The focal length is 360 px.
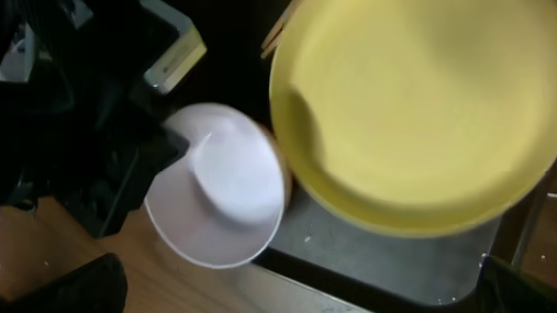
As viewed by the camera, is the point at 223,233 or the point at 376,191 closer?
the point at 376,191

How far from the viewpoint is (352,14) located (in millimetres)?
243

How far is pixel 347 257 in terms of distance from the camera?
27.3 centimetres

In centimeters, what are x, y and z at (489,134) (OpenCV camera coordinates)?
(13.6, -1.4, 22.1)

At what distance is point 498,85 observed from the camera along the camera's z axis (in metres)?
0.216

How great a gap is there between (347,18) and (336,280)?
19.6cm

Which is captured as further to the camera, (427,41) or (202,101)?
(202,101)

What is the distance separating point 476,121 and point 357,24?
103 mm

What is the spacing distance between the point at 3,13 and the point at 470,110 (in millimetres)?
241

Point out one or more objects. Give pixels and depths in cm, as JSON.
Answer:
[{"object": "white bowl", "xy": [218, 185], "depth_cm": 30.9}, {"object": "plate", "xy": [426, 87], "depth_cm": 23.3}]

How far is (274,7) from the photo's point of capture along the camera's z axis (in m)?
0.272

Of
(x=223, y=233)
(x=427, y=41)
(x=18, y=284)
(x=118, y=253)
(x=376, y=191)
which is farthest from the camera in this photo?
(x=18, y=284)

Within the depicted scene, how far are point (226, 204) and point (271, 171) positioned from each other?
0.055m

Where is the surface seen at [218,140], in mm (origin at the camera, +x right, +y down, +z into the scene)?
(-49, -14, 297)

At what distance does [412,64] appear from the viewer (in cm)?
23.5

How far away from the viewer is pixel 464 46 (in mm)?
222

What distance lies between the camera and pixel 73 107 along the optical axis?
0.607ft

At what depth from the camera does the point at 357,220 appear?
250 millimetres
